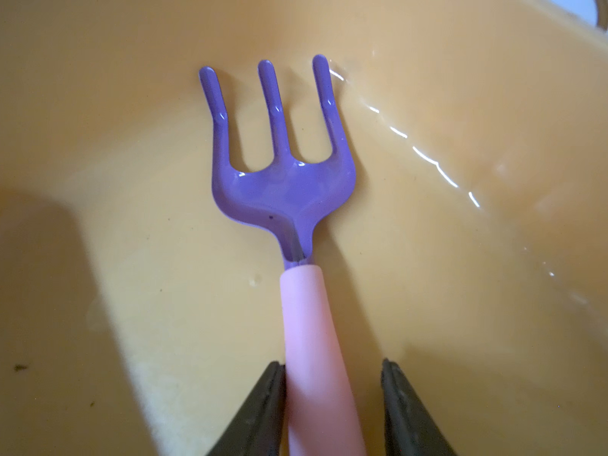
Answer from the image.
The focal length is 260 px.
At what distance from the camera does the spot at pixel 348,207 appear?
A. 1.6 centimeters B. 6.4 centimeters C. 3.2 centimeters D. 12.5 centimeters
D

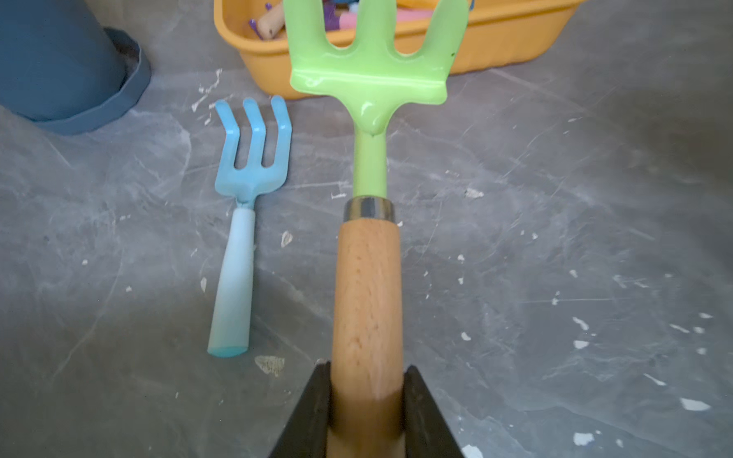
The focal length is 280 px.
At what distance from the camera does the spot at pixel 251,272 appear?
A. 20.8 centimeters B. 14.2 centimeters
A

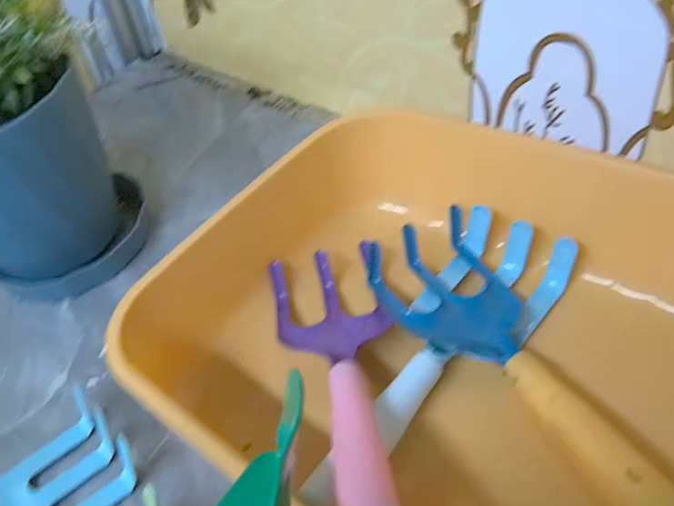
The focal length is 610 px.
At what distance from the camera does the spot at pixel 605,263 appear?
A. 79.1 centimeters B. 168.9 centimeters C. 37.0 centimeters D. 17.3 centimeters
C

